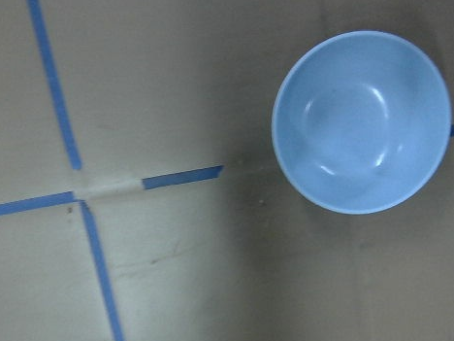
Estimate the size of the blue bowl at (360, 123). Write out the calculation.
Physical size ≈ 13.5 cm
Opposite edges: (361, 31), (361, 213)
Apparent size = 213 - 31 = 182 px
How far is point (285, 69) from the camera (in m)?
0.388
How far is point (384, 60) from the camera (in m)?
0.353
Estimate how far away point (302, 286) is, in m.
0.429
